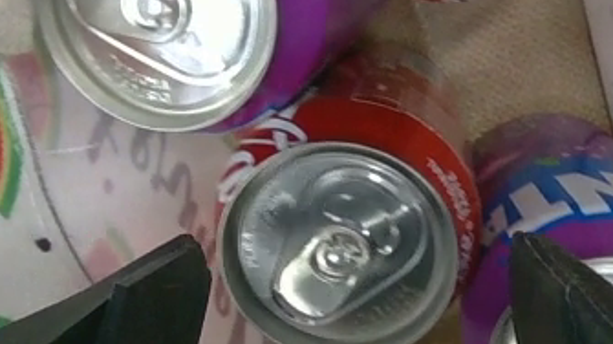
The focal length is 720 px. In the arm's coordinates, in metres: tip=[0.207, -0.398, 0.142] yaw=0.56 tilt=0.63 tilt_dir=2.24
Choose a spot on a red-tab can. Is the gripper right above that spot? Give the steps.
Red-tab can: pixel (350, 209)
Spot straight below the gripper: (361, 232)
Gap right in the picture ≈ -0.003 m
Gap up in the picture ≈ 0.005 m
Picture right, in the arm's axes = (cos(yaw), sin(yaw)) = (cos(0.56), sin(0.56)) = (0.847, 0.531)
Picture up, in the arm's axes = (-sin(yaw), cos(yaw)) = (-0.531, 0.847)
Move = gap right · picture right + gap up · picture up = -0.003 · (0.847, 0.531) + 0.005 · (-0.531, 0.847) = (-0.005, 0.003) m
Goal = tip + move = (0.207, -0.398) + (-0.005, 0.003) = (0.202, -0.395) m
Length of the move = √((-0.005)² + 0.003²) = 0.006 m
Lined up (within 0.02 m)? 0.006 < 0.02, so yes
